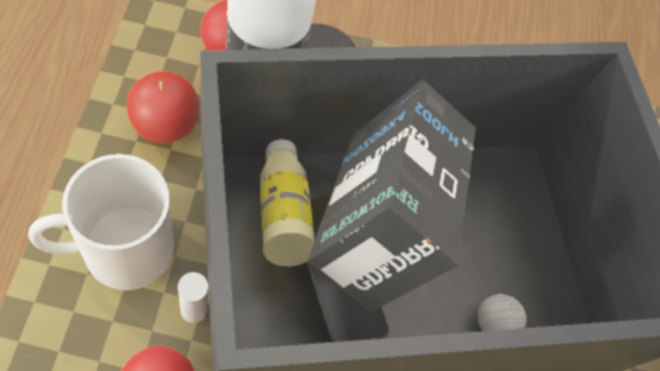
In camera coordinates, the ball at (501, 313) has a depth of 628 mm.
Of the box at (398, 200) and pixel (298, 127), the one in front from the camera's view is the box at (398, 200).
The z-distance from the camera to pixel (172, 96) is 644 mm.
The depth of pixel (629, 337) is 500 mm.
Straight-line distance, the box at (398, 200) to the ball at (501, 313): 219 mm.
From where the picture was taken, pixel (576, 74) is about 643 mm away.
From the lens, pixel (383, 217) is about 465 mm away.
Of pixel (554, 274) and pixel (564, 37), the more remote from the camera is pixel (564, 37).
